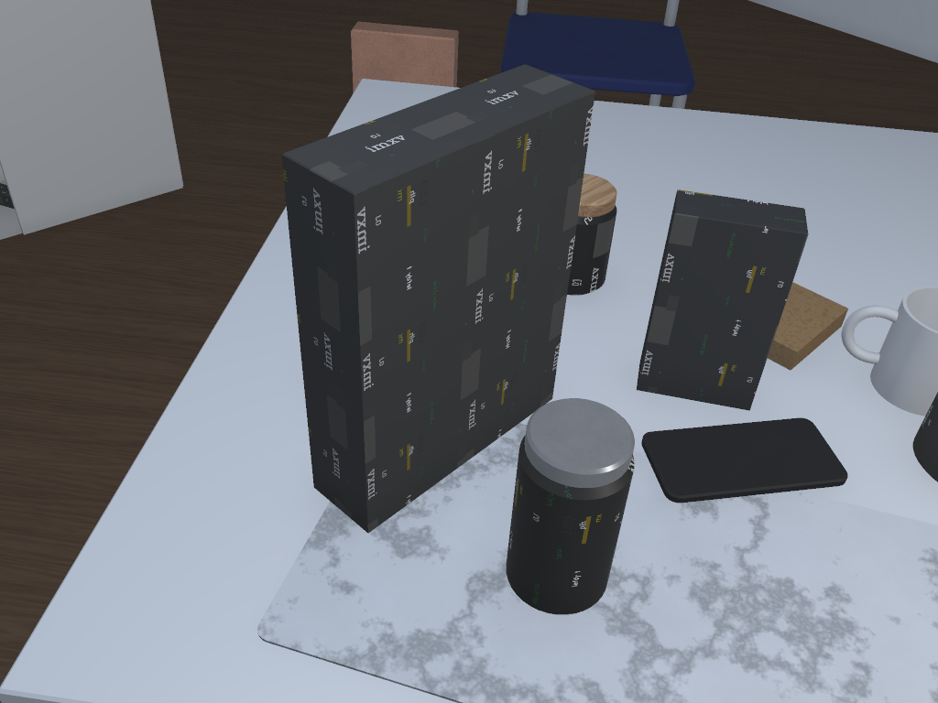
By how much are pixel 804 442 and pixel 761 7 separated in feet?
12.193

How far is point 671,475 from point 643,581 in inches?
3.87

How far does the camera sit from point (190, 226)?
7.418ft

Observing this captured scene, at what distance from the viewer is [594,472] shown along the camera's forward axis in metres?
0.490

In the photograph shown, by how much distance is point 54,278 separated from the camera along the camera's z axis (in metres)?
2.055

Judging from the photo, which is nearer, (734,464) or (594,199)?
(734,464)

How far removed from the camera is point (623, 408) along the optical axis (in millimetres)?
737

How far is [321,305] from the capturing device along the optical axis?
0.524 m

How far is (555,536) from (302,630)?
0.174 m

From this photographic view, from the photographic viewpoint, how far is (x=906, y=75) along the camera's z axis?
332.5 centimetres

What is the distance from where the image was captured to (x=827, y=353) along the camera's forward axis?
808 mm

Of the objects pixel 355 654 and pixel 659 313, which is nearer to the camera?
pixel 355 654

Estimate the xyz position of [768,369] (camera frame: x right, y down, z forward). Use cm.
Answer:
(26.8, 1.6, 78.7)

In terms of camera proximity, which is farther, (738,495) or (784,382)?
(784,382)

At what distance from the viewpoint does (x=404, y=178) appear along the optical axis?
0.474 meters

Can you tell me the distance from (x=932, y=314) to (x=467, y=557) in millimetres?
471

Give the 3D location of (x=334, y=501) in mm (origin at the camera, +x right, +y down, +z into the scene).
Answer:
(-97, 108, 635)
